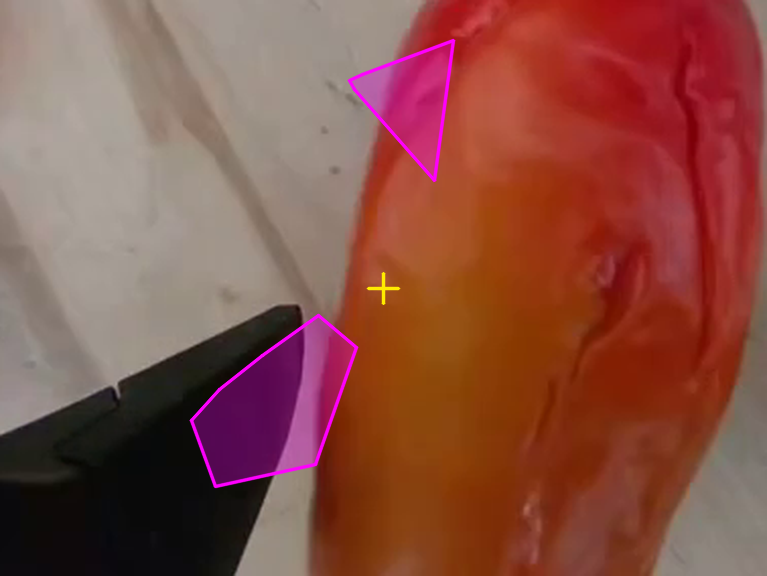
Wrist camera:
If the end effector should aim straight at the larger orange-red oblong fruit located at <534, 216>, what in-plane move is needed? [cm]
left: 0.5 cm, up: 3.3 cm
